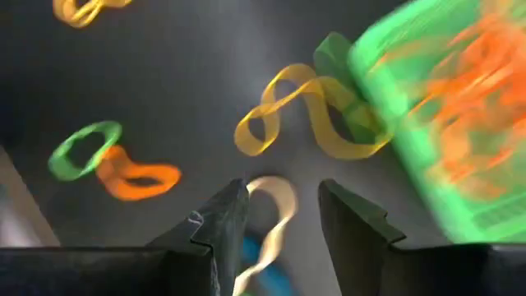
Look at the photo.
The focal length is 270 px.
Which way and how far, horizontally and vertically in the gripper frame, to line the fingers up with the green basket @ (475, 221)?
right 5.2 inches, down 2.1 inches
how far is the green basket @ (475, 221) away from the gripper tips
5.9 inches
